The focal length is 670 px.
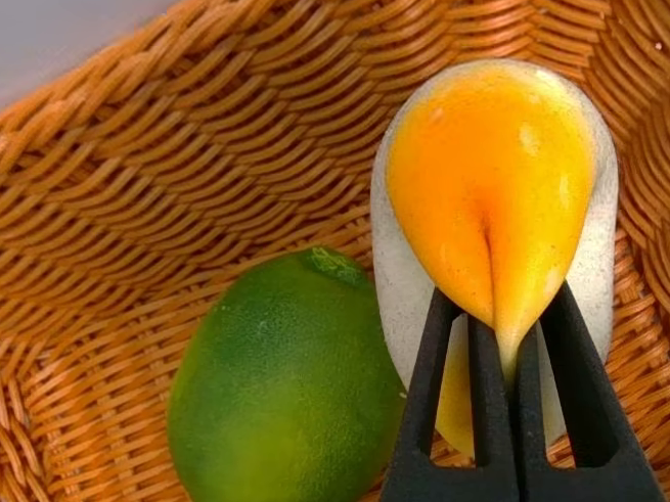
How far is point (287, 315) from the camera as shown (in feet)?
0.553

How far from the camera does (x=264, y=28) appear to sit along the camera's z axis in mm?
169

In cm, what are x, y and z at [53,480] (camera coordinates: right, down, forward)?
(-10.2, 8.5, 25.7)

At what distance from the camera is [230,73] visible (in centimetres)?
17.7

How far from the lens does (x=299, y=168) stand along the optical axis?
21.2 cm

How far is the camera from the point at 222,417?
169 mm

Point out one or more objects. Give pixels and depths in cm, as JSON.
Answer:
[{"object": "green lime", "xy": [279, 396], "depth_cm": 16.4}]

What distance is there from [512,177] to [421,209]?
14 mm

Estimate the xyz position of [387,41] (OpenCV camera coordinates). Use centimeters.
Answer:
(1.4, -5.5, 17.6)

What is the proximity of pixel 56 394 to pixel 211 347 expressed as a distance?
0.378 ft

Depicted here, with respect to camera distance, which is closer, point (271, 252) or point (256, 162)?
point (256, 162)

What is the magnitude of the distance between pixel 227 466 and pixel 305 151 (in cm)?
9.4

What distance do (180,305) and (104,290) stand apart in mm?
26

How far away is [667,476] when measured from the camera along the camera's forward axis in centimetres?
18.5

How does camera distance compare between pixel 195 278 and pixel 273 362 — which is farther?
pixel 195 278

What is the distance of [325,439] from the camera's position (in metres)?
0.165

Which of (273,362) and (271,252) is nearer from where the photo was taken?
(273,362)

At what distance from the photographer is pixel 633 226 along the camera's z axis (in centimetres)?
19.1
